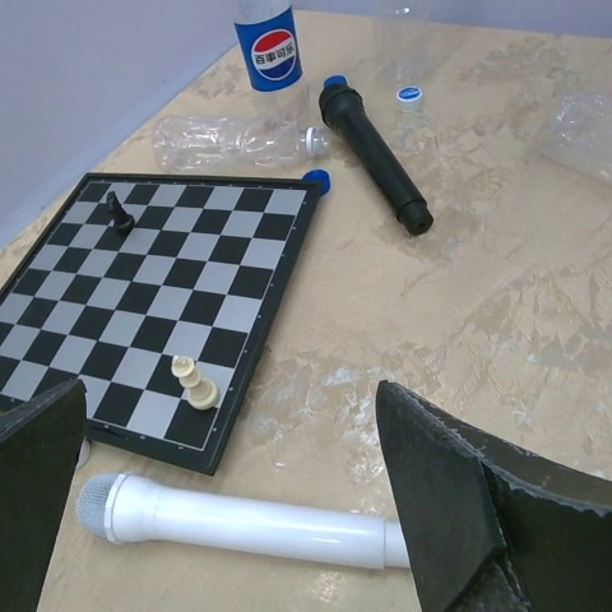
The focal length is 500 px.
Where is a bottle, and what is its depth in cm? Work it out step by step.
Location: (188, 143)
Edges: (153, 144), (328, 144)
Size in the image = 328 - 153 = 175 px
Physical size ≈ 20.6 cm
Depth = focal length × physical size / size in the image = 500 × 20.6 / 175 = 58.9 cm
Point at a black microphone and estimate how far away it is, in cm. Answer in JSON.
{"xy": [343, 115], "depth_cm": 54.5}
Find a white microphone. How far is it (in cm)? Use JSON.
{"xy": [123, 506], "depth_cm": 33.6}
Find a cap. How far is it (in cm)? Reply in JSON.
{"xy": [408, 96], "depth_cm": 57.5}
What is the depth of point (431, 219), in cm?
45.5
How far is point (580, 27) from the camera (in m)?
0.594
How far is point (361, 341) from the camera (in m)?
0.418
